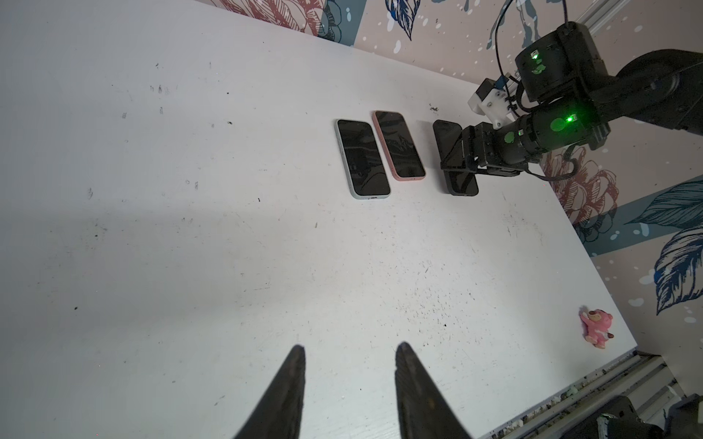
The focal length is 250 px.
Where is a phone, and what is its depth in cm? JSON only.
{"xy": [367, 179], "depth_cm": 41.1}
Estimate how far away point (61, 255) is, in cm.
23.6
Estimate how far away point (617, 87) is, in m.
0.25
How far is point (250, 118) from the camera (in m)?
0.38
